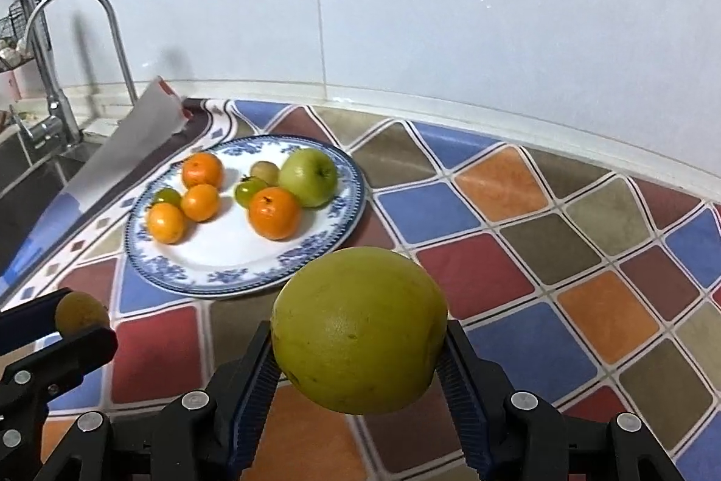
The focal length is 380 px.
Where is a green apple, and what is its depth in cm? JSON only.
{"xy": [308, 176], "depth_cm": 29.2}
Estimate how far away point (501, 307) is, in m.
0.235
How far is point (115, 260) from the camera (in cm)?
27.8
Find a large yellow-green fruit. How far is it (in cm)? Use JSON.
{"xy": [359, 328], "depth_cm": 8.6}
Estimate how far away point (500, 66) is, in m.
0.302
